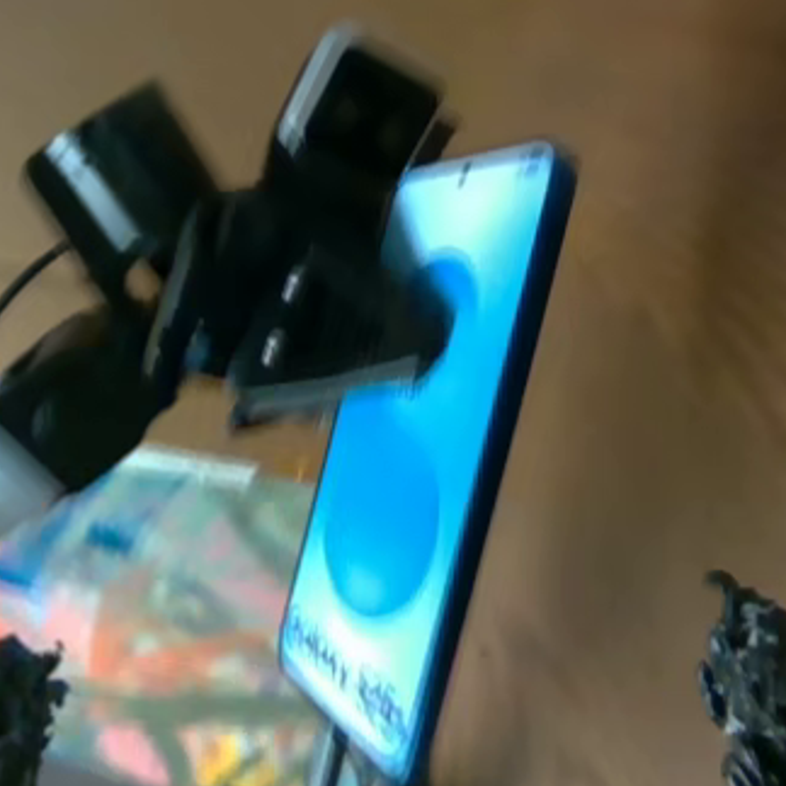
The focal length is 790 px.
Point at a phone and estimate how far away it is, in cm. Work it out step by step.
Position in the image: (479, 212)
Opposite edges: (344, 728), (497, 151)
Size in pixels = √((497 - 344)² + (728 - 151)²) = 597 px
Physical size ≈ 15.4 cm
Depth = focal length × physical size / size in pixels = 790 × 15.4 / 597 = 20.4 cm
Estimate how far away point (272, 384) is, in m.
0.243
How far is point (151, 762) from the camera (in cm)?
131.0
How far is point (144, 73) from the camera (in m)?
0.784
